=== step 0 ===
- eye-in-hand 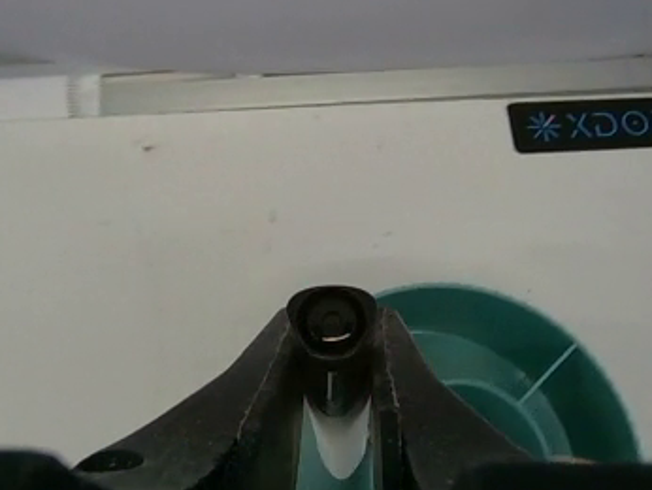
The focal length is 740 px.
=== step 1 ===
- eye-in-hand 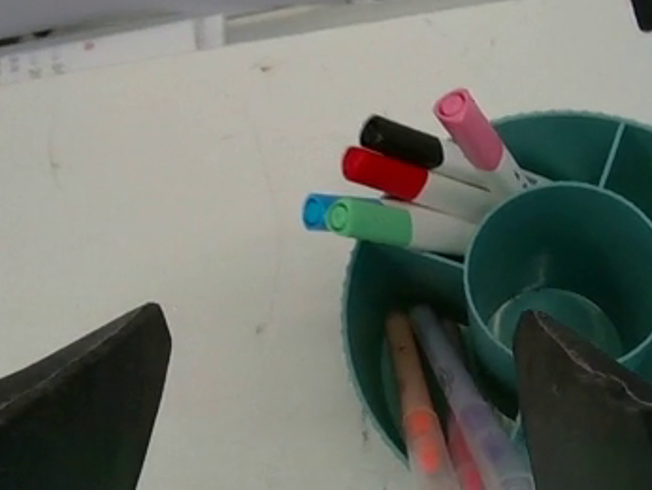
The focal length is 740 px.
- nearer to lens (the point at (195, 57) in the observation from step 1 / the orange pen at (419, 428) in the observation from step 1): The orange pen at (419, 428) in the observation from step 1
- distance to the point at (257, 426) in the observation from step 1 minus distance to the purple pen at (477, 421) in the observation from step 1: 12.6cm
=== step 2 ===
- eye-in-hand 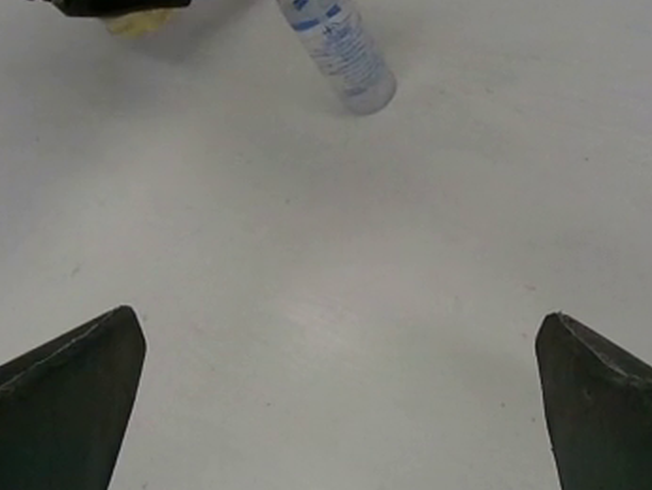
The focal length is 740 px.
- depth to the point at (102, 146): 48.5cm
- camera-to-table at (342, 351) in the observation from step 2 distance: 34.5cm
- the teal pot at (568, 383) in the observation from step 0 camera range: 29.8cm
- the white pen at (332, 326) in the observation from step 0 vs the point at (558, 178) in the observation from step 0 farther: The point at (558, 178) in the observation from step 0
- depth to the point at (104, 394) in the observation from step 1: 11.8cm
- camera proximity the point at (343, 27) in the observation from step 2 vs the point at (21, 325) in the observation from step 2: The point at (343, 27) in the observation from step 2
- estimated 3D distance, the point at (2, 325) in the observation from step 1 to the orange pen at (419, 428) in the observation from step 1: 25.9cm
